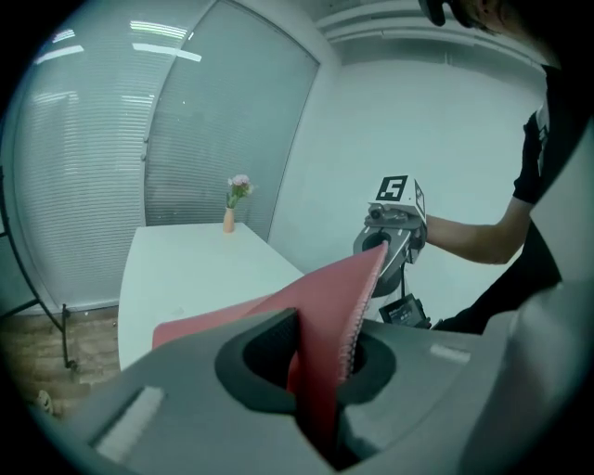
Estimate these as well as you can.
[request] Give a pixel on a flower, and its distance along the optical axis in centimetres. (Use 'unknown' if it's out of view.)
[reply] column 231, row 204, 65.8 cm
[request] Taking depth into account, what's the distance between the spot at pixel column 176, row 314 and the spot at pixel column 368, row 240?
[reply] ~44.8 cm
